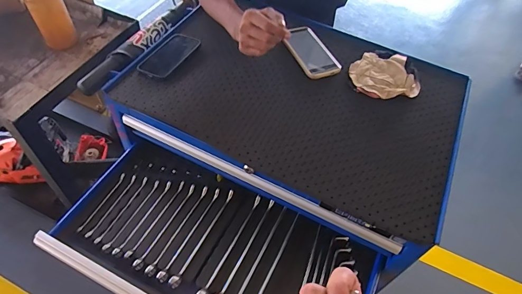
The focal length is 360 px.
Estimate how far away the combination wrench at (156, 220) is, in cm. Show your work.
Opposite edges: (182, 181), (125, 258)
Physical size across the view: about 19.7 cm
Apparent size = sqrt((182 - 125)^2 + (258 - 181)^2) = 96 px
Depth = focal length * physical size / apparent size = 360 * 19.7 / 96 = 73.9 cm
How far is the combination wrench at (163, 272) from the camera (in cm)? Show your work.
Opposite edges: (217, 188), (159, 281)
Physical size across the view: about 22.1 cm
Apparent size = sqrt((217 - 159)^2 + (281 - 188)^2) = 110 px
Depth = focal length * physical size / apparent size = 360 * 22.1 / 110 = 72.3 cm
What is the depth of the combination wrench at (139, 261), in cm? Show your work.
Opposite edges: (191, 184), (134, 268)
Physical size across the view: about 20.6 cm
Apparent size = sqrt((191 - 134)^2 + (268 - 184)^2) = 102 px
Depth = focal length * physical size / apparent size = 360 * 20.6 / 102 = 72.7 cm
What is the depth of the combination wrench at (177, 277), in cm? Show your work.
Opposite edges: (233, 193), (170, 286)
Physical size across the view: about 22.4 cm
Apparent size = sqrt((233 - 170)^2 + (286 - 193)^2) = 112 px
Depth = focal length * physical size / apparent size = 360 * 22.4 / 112 = 72.0 cm
